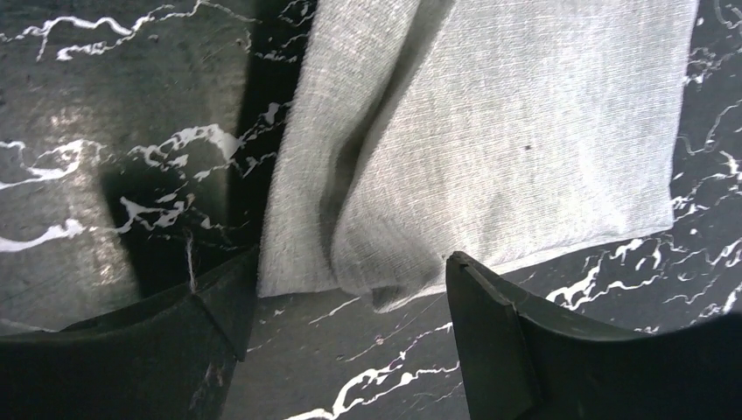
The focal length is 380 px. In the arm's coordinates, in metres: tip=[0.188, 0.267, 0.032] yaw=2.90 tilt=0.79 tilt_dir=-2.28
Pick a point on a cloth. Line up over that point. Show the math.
Cloth: at (478, 143)
Going straight down, the gripper lands at: (346, 254)
Offset right in the image ≈ 0.062 m
Offset up in the image ≈ 0.044 m
Image right, in the arm's axes = (cos(yaw), sin(yaw)) = (cos(2.90), sin(2.90)) = (-0.971, 0.239)
Image up, in the arm's axes = (-sin(yaw), cos(yaw)) = (-0.239, -0.971)
Move = offset right · image right + offset up · image up = 0.062 · (-0.971, 0.239) + 0.044 · (-0.239, -0.971) = (-0.071, -0.028) m
Target = tip + move = (0.188, 0.267) + (-0.071, -0.028) = (0.117, 0.239) m
Distance to move = √((-0.071)² + (-0.028)²) = 0.076 m
Lined up before the move (within 0.02 m)? 0.076 ≥ 0.02, so no
